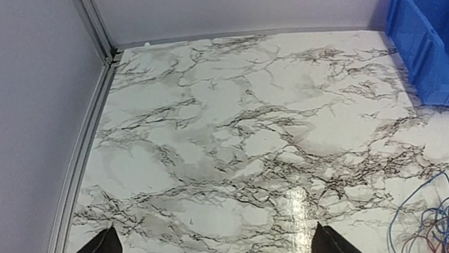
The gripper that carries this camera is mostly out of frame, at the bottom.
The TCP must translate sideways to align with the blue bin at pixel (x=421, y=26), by 13 in to the right.
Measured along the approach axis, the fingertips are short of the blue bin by 11 in.
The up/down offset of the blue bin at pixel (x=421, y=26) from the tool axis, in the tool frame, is 2 in up.
